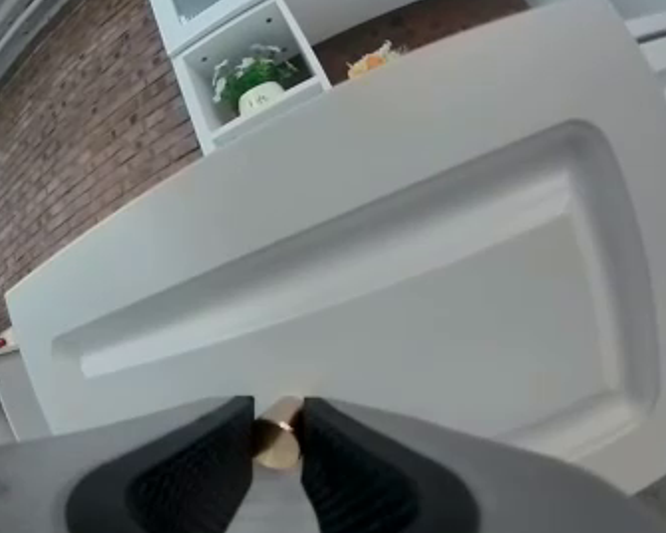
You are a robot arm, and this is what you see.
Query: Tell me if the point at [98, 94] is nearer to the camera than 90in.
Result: yes
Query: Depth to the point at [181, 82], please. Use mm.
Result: approximately 558mm
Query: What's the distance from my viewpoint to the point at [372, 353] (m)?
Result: approximately 0.108m
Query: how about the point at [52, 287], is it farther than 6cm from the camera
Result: yes
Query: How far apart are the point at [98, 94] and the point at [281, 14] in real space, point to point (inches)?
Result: approximately 37.7in
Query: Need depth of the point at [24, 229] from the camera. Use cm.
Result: approximately 102.5cm
